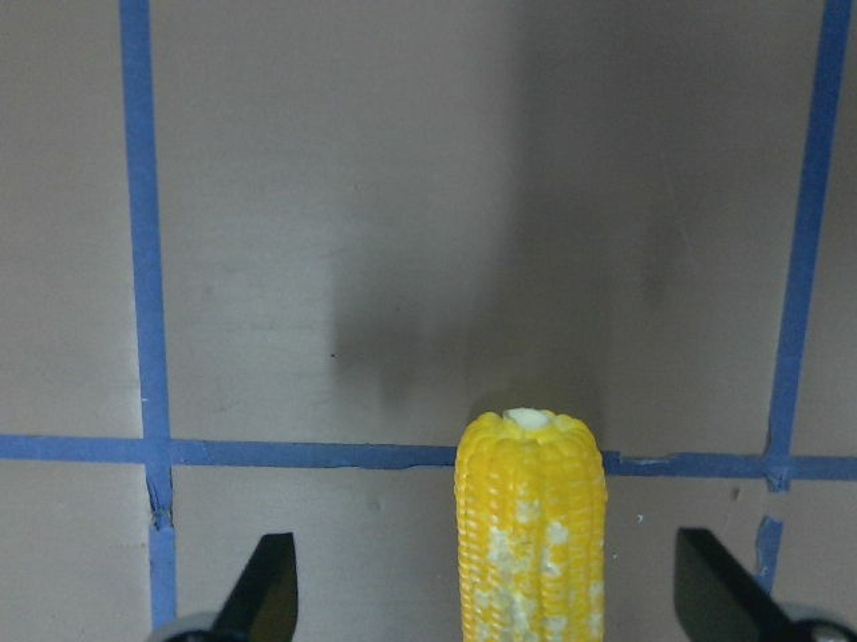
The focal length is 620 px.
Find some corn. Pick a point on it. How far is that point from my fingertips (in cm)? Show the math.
Where the fingertips would meet: pixel (480, 545), depth ≈ 16.0 cm
Corn: pixel (530, 494), depth ≈ 19.0 cm
Forward = object depth - fingertip depth = 19.0 - 16.0 = 3.0 cm
Right of the fingertips ≈ 1.8 cm
Down from the fingertips ≈ -0.5 cm
Total distance = sqrt(forward^2 + right^2 + down^2) = sqrt(3.0^2 + 1.8^2 + (-0.5)^2) = 3.5 cm
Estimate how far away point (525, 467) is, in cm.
19.1
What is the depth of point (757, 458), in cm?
24.0
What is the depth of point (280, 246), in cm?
22.0
